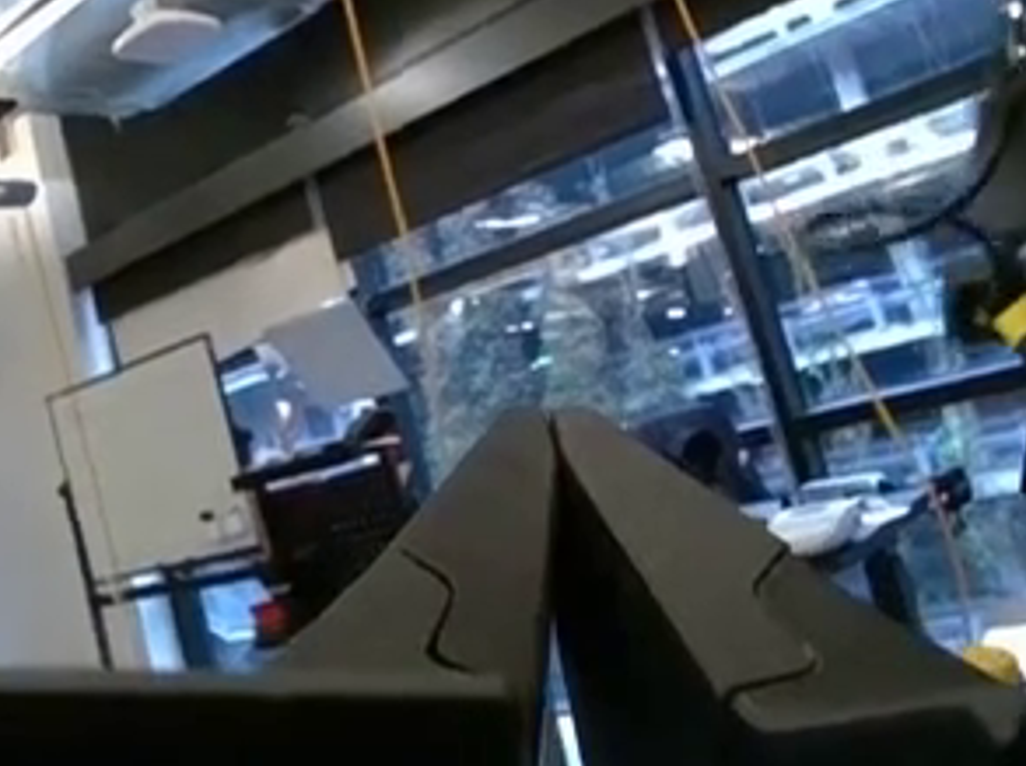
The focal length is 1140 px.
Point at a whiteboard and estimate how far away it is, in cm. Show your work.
Pixel: (141, 428)
Edge pixels: (128, 369), (178, 562)
Apparent span = sqrt((178 - 128)^2 + (562 - 369)^2) = 199 px
Real span ≈ 77.2 cm
Distance = focal length * real span / apparent span = 1140 * 77.2 / 199 = 442.3 cm
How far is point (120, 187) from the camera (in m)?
4.795
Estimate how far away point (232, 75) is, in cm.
443.3
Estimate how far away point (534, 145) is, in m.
3.804
